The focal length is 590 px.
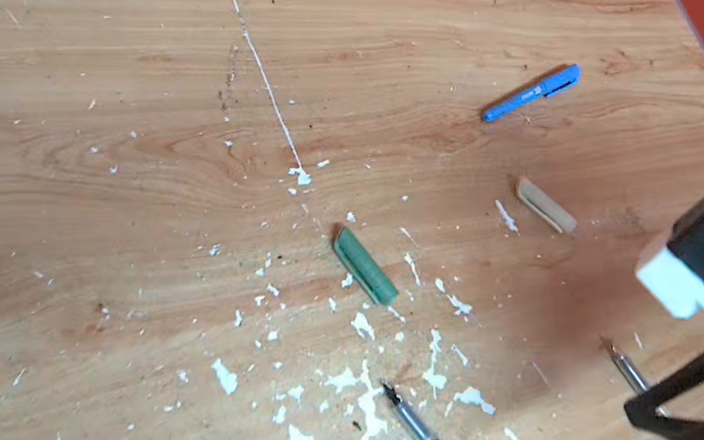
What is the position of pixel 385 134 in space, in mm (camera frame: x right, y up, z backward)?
(27, 66, -474)

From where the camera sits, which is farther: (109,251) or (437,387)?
(437,387)

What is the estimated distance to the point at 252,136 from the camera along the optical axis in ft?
1.400

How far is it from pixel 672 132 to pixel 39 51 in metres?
0.592

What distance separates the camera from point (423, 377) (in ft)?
1.352

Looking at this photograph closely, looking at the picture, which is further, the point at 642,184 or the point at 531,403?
the point at 642,184

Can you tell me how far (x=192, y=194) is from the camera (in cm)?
39.4

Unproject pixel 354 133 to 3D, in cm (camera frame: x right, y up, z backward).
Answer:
(0.2, 6.6, -46.3)

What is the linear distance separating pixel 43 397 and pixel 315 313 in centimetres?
16.4

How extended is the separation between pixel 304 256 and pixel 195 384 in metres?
0.105

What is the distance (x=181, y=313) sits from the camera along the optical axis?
366mm

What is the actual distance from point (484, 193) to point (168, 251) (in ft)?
0.842

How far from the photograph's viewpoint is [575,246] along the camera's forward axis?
506mm

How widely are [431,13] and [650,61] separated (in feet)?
0.901

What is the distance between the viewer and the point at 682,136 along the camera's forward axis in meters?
0.620

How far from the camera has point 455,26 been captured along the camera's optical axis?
552 millimetres

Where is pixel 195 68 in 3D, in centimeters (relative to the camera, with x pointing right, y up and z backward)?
(-11.6, 10.7, -42.9)

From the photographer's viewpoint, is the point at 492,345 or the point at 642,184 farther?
the point at 642,184

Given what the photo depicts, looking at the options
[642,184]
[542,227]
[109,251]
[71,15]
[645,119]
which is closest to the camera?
[109,251]

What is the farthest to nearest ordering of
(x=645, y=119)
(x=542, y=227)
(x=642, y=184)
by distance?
(x=645, y=119) > (x=642, y=184) > (x=542, y=227)

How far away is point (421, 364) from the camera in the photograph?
41.4 cm

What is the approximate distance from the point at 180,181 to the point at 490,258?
24.0 cm

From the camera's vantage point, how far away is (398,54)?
51.1 cm
